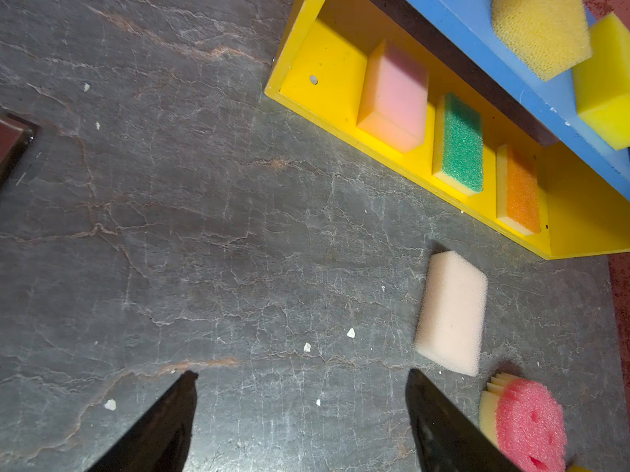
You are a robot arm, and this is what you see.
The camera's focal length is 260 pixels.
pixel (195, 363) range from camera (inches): 7.6
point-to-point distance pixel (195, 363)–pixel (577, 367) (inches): 22.7
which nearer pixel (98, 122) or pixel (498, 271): pixel (98, 122)
